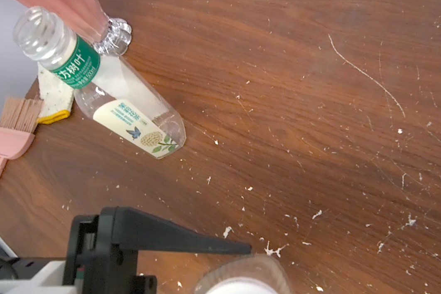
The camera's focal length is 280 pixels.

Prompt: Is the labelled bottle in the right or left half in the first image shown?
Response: left

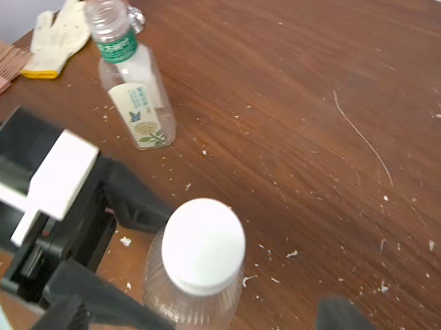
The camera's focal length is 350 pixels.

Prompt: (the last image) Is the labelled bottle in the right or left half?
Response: left

